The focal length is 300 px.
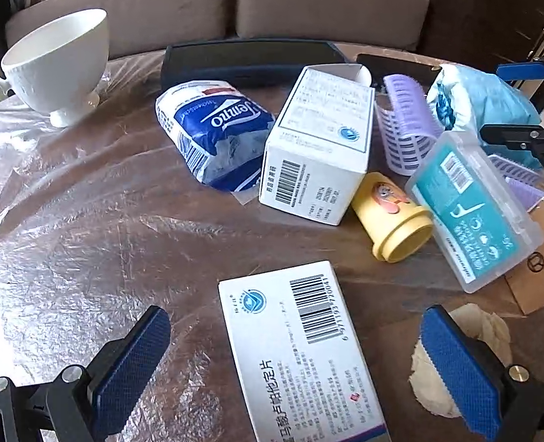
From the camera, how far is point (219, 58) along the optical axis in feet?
0.691

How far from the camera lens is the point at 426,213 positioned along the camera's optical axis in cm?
12.8

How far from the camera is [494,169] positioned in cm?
12.8

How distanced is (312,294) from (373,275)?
4.2cm

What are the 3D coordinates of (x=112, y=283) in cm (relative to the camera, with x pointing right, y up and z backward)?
(-7.6, -2.9, -12.8)

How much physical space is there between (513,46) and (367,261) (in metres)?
1.896

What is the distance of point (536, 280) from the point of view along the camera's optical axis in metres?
0.125

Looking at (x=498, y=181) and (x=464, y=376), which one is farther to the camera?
(x=498, y=181)

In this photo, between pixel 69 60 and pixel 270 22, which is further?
pixel 270 22

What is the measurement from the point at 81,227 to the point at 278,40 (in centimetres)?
22.1

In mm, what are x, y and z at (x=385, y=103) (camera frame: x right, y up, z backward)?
(92, 98, -224)

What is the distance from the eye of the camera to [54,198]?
0.485 feet

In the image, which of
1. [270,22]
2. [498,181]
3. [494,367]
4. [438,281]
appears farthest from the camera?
[270,22]

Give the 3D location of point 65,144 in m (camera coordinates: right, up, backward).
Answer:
(-0.144, 0.054, -0.171)

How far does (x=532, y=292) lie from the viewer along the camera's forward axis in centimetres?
12.7

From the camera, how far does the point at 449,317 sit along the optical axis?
0.292 ft

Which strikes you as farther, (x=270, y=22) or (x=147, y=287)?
(x=270, y=22)

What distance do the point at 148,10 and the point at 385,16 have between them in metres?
1.007

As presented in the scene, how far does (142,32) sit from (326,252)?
1184 millimetres

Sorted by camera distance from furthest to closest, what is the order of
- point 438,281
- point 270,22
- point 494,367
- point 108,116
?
point 270,22, point 108,116, point 438,281, point 494,367

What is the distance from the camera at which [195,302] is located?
0.128m

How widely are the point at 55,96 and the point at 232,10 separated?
3.798 ft

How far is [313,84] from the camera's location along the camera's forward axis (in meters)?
0.154
